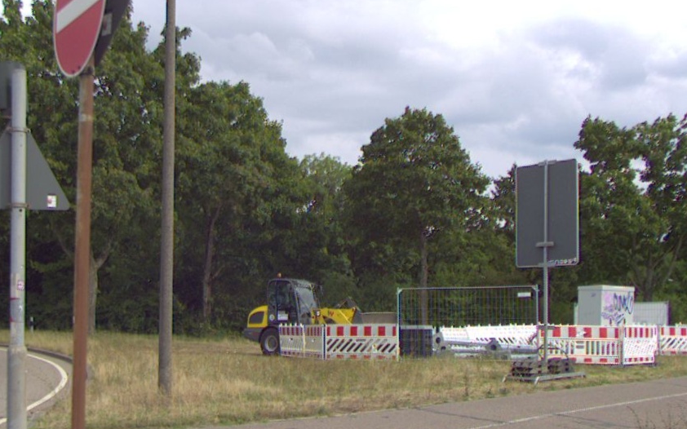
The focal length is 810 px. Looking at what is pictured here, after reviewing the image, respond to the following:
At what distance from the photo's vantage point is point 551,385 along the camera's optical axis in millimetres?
14863

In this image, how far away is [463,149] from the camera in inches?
1737

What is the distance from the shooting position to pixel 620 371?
19125mm

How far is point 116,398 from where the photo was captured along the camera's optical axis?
10.6m

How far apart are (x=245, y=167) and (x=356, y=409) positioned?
2138 centimetres

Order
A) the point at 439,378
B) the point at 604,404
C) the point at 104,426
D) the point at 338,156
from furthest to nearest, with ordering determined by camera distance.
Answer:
the point at 338,156, the point at 439,378, the point at 604,404, the point at 104,426

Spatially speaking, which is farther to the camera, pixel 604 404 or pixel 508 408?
pixel 604 404

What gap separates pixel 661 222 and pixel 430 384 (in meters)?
30.2

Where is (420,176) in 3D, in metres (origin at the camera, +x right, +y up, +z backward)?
(3.60, 1.71, -41.68)

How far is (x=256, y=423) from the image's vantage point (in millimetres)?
9553

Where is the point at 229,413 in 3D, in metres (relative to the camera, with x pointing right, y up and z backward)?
(-1.41, -2.39, -9.97)

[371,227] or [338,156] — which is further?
[338,156]

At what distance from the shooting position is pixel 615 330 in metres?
21.8

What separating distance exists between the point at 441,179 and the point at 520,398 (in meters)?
29.3

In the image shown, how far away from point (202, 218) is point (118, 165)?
1617 cm

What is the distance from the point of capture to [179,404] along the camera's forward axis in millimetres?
10326

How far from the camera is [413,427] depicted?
31.4 feet

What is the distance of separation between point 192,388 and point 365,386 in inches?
111

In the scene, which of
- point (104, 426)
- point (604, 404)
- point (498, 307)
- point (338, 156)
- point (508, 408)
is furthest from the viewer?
point (338, 156)

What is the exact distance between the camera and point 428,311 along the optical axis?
43.5 m

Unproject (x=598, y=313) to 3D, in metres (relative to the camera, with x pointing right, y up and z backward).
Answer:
(6.44, -2.54, -22.41)

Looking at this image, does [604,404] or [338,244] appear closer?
[604,404]

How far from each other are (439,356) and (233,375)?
658 cm
